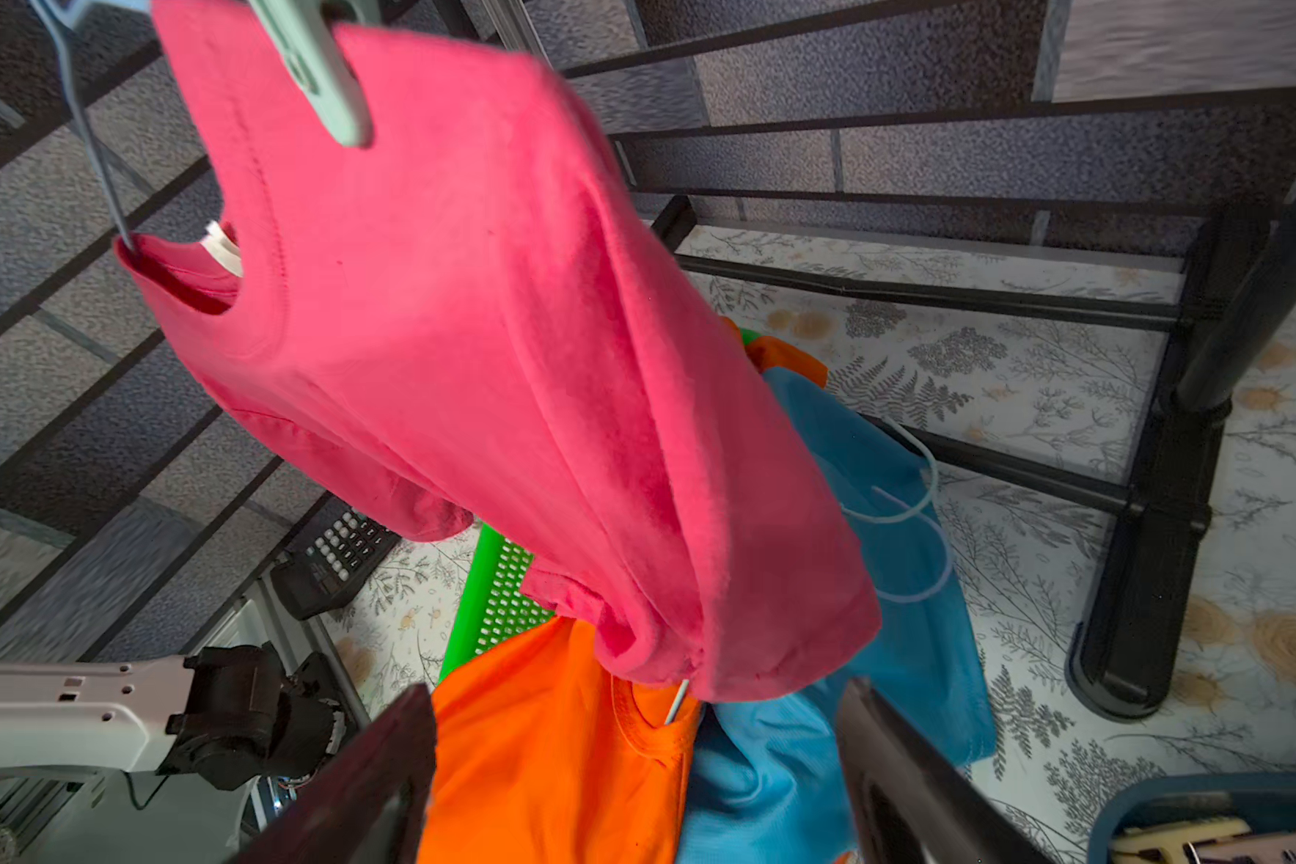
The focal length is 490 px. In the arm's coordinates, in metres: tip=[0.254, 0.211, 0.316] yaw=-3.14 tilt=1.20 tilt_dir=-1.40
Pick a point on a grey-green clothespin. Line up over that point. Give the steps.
Grey-green clothespin: at (313, 52)
Where the gripper would land: (794, 809)
Error right in the image ≈ -0.032 m
Error up in the image ≈ 0.096 m
Image right, in the arm's axes = (cos(yaw), sin(yaw)) = (cos(-3.14), sin(-3.14)) = (-1.000, -0.002)
Image up, in the arm's axes = (-sin(yaw), cos(yaw)) = (0.002, -1.000)
Move = error right · image right + error up · image up = -0.032 · (-1.000, -0.002) + 0.096 · (0.002, -1.000) = (0.032, -0.096) m
Target = tip + move = (0.254, 0.211) + (0.032, -0.096) = (0.286, 0.115) m
Length of the move = √(0.032² + (-0.096)²) = 0.101 m
Lined up before moving (within 0.02 m)? 0.101 ≥ 0.02, so no
